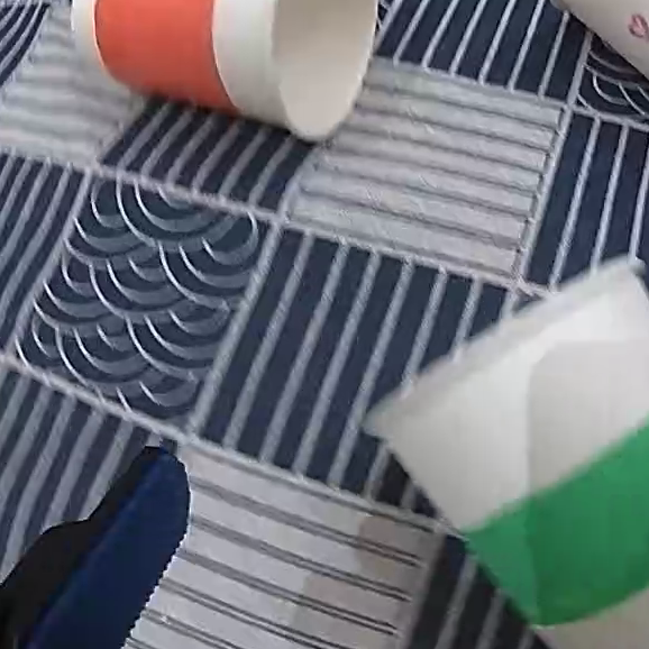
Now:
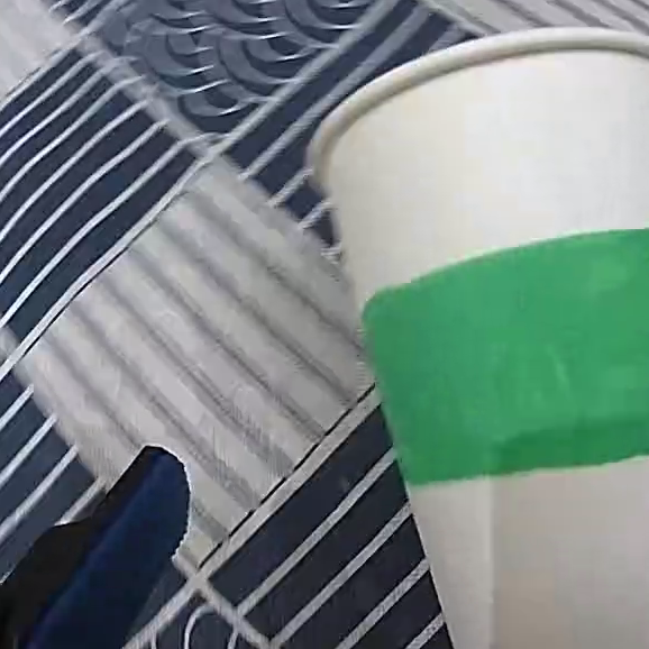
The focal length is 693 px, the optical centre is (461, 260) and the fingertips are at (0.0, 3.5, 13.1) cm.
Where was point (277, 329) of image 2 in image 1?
[321, 567]
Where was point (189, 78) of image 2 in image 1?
[126, 371]
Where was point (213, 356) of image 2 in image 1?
[284, 608]
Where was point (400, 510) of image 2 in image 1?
out of view
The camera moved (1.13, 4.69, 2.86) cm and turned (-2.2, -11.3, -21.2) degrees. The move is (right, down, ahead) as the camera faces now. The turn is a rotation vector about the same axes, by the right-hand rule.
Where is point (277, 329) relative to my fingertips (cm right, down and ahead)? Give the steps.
In image 1: (321, 567)
Lens distortion: too large to triangulate
Depth by eye ≈ 15.2 cm
Right of the camera = (x - centre x) · depth / focal length = (277 - 461) · 15.2 / 693 = -4.0 cm
Down from the camera = (y - centre y) · depth / focal length = (329 - 260) · 15.2 / 693 = 1.5 cm
Offset = (right, down, depth) - fingertips = (-4.0, 1.5, 15.2) - (0.0, 3.5, 13.1) = (-4.0, -2.0, 2.1) cm
Would the fingertips close on that exact spot? no
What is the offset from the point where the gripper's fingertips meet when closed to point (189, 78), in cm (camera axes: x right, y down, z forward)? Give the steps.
In image 1: (126, 371)
Lens distortion: too large to triangulate
Depth by eye ≈ 18.0 cm
Right of the camera ≈ -7.7 cm
Down from the camera ≈ -5.1 cm
Offset = (right, down, depth) - fingertips = (-7.7, -5.1, 18.0) - (0.0, 3.5, 13.1) = (-7.7, -8.6, 4.9) cm
Would the fingertips close on that exact spot? no
